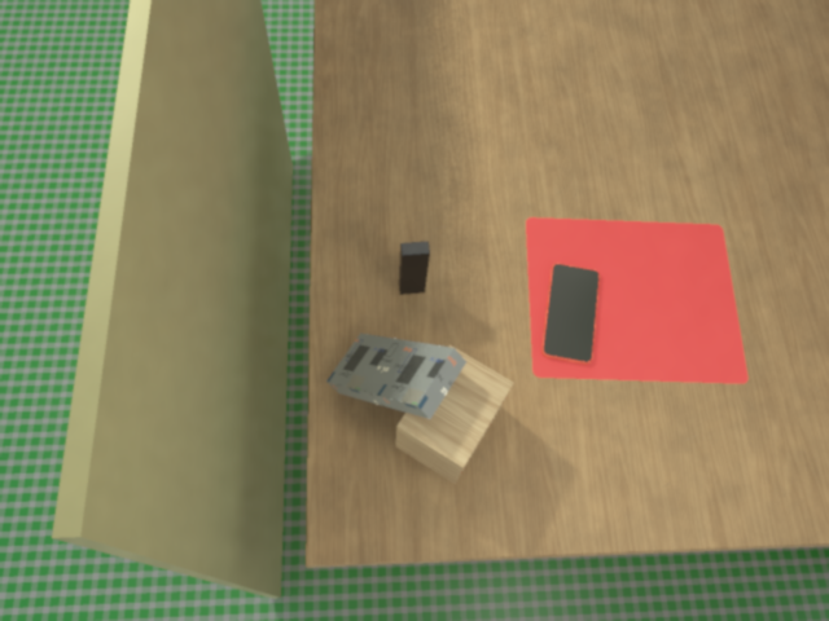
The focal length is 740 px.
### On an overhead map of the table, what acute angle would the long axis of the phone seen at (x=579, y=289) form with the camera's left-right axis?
About 80°.

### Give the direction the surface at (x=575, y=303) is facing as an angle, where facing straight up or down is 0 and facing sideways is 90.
About 0°.

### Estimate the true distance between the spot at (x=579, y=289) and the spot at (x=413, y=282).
About 0.26 m.

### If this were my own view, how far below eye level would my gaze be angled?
About 67°.

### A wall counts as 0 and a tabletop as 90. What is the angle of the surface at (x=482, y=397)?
About 90°.

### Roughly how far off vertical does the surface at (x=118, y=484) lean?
About 0°.

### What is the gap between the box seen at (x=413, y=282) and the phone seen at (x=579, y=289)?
About 0.19 m.

